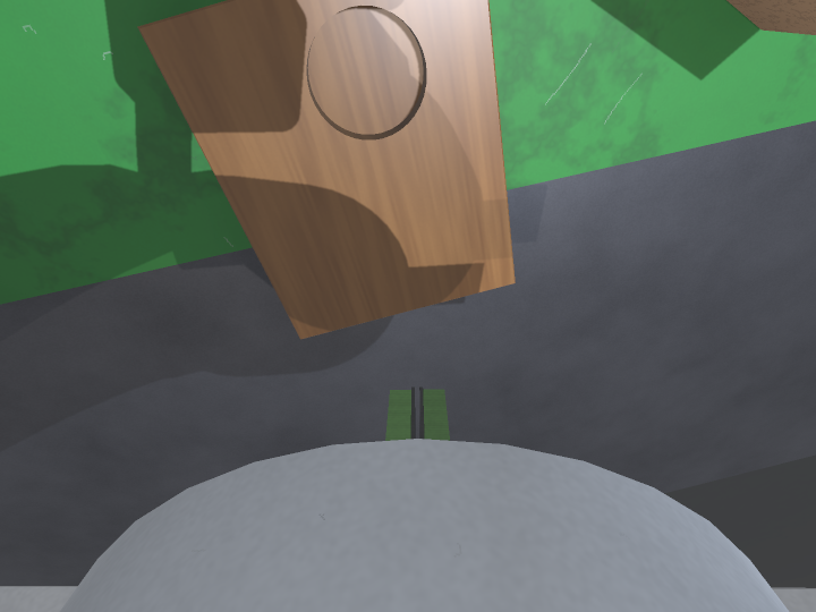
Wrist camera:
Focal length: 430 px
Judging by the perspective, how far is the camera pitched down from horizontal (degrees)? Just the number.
53
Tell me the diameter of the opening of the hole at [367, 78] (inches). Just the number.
1.3
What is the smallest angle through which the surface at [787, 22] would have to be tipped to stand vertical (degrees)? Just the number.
0
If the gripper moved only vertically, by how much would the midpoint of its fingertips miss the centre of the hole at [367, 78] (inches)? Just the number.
2.5
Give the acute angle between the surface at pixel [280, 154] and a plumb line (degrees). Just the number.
90
